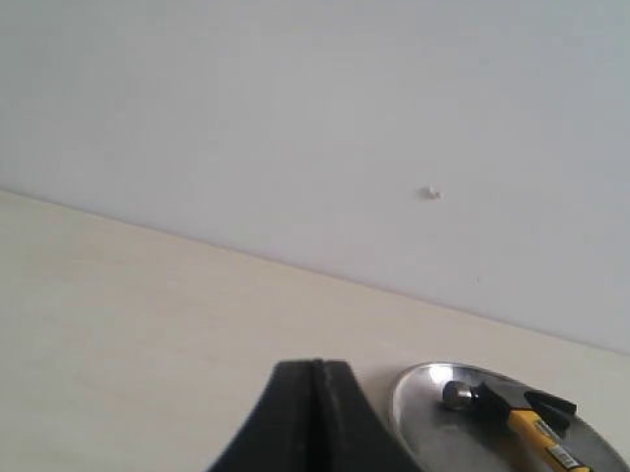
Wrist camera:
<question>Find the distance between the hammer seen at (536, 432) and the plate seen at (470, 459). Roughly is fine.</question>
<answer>5 cm</answer>
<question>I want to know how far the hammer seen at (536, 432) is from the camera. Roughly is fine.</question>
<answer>47 cm</answer>
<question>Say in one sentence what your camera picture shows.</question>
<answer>A round, shiny grey dish holding a black and yellow-orange tool sits on a pale surface in front of a plain light wall.</answer>
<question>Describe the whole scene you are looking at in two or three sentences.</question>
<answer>A pale, mostly empty surface stretches in front of a plain light grey wall with a small mark on it. At the lower right is a round metallic dish with a hammer-like tool in black and yellow-orange lying in it. A dark, pointed shape, probably part of the gripper, juts up from the bottom edge.</answer>
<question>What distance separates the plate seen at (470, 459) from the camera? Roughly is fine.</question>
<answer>49 cm</answer>
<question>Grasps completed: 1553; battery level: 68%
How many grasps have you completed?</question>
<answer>I have completed 1553 grasps.</answer>
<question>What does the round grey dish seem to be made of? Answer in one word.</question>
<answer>Metal</answer>
